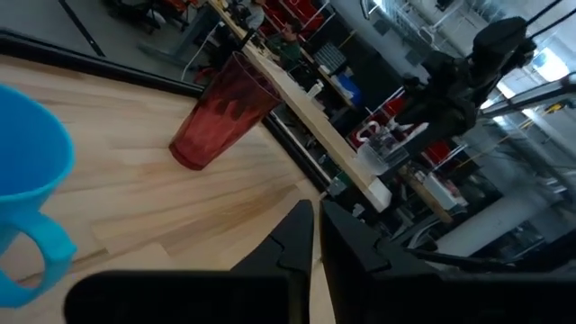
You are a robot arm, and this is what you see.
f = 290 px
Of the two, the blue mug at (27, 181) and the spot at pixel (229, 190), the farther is the spot at pixel (229, 190).
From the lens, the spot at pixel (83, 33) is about 2.29 m away.
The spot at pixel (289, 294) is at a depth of 0.04 m.
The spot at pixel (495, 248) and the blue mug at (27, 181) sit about 5.35 m from each other.
